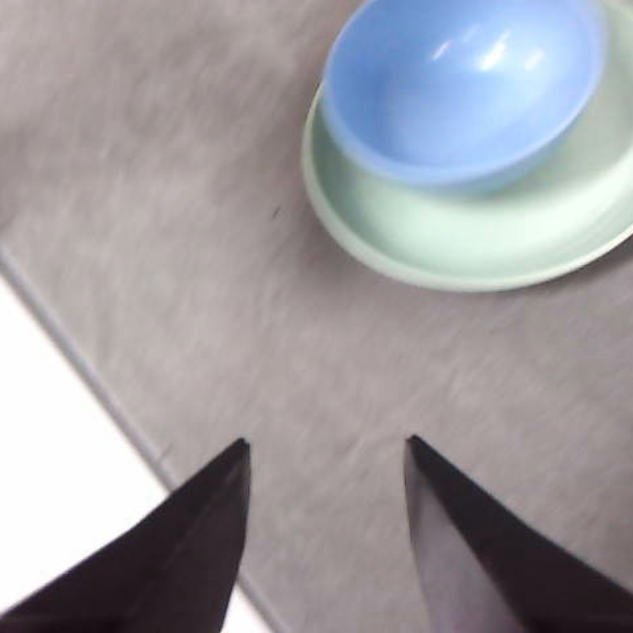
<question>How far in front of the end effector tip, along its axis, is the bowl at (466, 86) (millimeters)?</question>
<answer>270</answer>
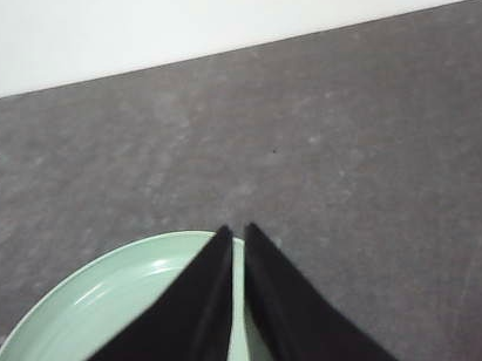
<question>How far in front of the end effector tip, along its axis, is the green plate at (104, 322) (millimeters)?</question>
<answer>193</answer>
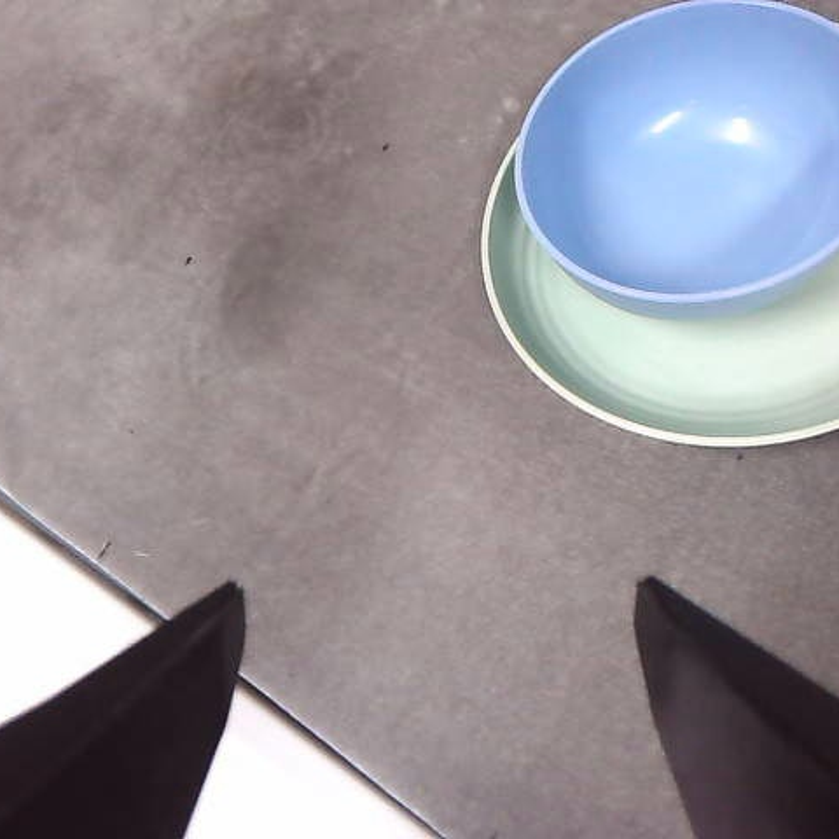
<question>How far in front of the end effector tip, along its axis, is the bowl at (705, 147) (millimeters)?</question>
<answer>275</answer>
